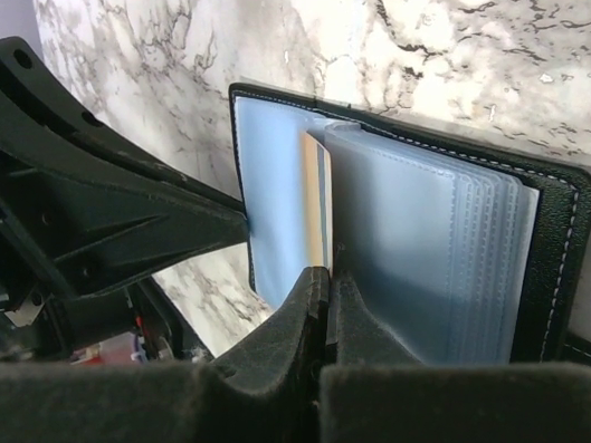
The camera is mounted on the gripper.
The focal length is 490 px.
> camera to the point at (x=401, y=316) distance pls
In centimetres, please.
around 15.3 centimetres
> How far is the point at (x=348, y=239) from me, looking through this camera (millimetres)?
around 165 millimetres
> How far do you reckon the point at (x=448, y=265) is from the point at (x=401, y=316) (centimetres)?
around 3.0 centimetres
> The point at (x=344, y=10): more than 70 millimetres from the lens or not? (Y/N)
Y
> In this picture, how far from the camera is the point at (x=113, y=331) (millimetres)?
around 447 millimetres
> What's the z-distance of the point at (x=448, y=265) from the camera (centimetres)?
around 13.0 centimetres
